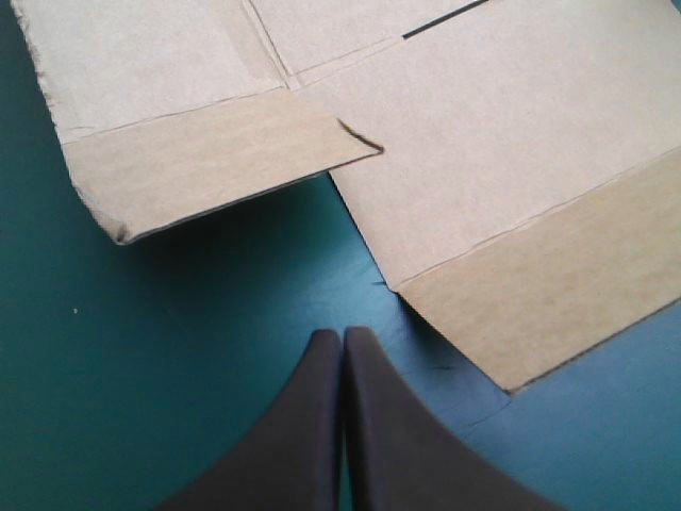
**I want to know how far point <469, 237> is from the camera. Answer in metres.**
Close to 0.216 metres.

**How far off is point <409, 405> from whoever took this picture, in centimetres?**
Roughly 8.4 centimetres.

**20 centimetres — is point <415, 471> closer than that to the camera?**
yes

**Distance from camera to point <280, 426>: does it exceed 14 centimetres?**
no

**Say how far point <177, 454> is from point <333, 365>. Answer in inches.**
The distance is about 4.9 inches.

